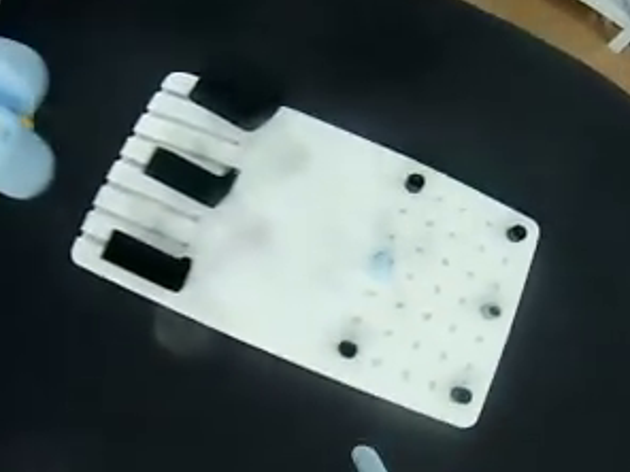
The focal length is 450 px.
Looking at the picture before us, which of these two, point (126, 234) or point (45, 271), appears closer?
point (126, 234)

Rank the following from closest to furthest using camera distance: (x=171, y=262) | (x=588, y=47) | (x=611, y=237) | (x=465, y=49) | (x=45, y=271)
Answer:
(x=171, y=262) → (x=45, y=271) → (x=611, y=237) → (x=465, y=49) → (x=588, y=47)

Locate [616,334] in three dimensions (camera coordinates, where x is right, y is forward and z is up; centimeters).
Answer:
(23.4, 28.9, -6.9)

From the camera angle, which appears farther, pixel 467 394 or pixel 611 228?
pixel 611 228

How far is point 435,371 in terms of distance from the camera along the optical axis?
27.2 cm

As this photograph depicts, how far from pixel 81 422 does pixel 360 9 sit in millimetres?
380

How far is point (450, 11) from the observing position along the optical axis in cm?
35.7

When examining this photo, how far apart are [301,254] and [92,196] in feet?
0.522

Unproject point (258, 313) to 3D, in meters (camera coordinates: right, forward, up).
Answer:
(-0.035, 0.277, -0.047)

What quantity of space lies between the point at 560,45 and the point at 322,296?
147.9cm

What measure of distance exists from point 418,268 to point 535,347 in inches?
4.07

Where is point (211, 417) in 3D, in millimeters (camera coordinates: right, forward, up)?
(-69, 266, -113)

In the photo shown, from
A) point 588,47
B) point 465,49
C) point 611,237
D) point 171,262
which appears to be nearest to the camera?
point 171,262

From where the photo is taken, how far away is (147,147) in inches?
11.87

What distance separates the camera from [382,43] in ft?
1.118

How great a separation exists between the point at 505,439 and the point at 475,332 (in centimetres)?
8.0

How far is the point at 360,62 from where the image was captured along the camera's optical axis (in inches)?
13.16

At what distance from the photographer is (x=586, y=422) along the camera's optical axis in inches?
10.67

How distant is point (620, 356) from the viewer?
11.21 inches

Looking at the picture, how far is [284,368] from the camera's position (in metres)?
0.275

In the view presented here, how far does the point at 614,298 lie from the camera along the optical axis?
29.6cm

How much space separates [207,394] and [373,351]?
110mm

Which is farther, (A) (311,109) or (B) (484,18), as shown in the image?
(B) (484,18)
